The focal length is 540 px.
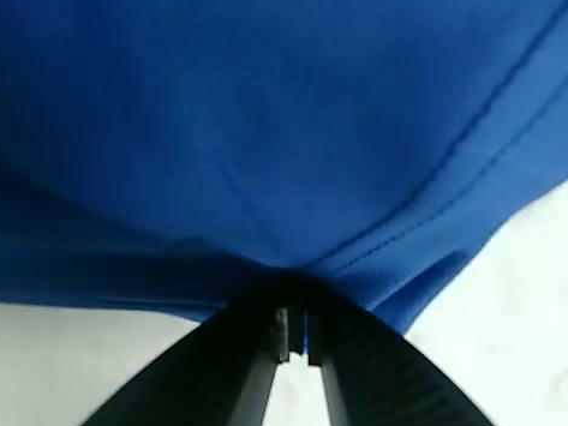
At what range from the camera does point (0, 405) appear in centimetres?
16.4

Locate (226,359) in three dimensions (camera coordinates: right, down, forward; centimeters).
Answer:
(-1.1, 2.8, 10.3)

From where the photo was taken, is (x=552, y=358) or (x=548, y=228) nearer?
(x=548, y=228)

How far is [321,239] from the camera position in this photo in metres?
0.123

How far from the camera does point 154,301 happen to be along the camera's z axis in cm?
13.6

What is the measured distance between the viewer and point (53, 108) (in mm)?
115

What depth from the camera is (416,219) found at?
0.112 metres

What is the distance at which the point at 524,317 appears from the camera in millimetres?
120

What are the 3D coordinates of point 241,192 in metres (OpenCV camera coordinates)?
(-0.009, -0.004, 0.120)

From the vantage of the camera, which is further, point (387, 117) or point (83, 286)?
point (83, 286)

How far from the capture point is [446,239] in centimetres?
11.2

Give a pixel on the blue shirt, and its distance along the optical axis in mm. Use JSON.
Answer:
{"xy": [294, 89], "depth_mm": 105}

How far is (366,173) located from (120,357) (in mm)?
82

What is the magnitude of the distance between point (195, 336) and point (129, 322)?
0.032 meters

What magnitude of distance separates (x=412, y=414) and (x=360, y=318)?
0.031 meters

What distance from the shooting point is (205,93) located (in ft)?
0.354

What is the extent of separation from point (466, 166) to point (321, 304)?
44 millimetres
